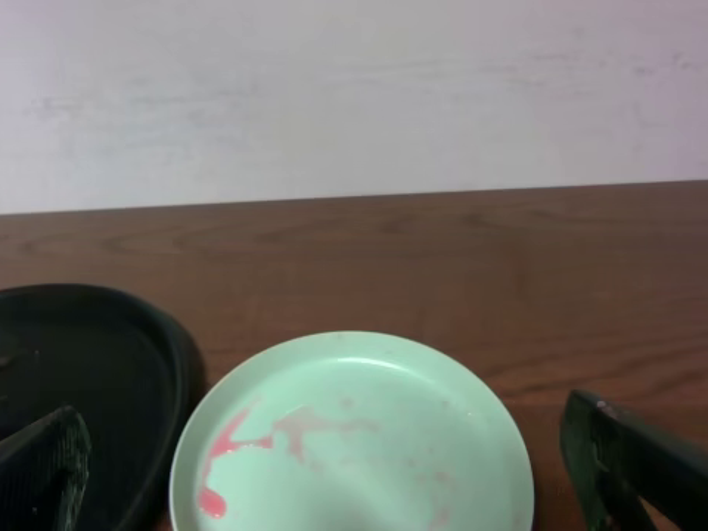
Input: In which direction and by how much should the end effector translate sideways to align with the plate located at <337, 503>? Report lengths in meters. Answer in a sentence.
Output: With respect to the gripper tips, the lateral displacement of the plate located at <337, 503> is 0.014m right.
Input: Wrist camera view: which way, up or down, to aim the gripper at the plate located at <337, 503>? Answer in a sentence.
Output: To face the plate located at <337, 503> head-on, the arm should shift in its camera frame down.
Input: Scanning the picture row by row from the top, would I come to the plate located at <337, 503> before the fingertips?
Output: No.
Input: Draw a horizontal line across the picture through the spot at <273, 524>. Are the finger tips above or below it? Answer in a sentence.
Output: In the picture, the finger tips are above the spot at <273, 524>.
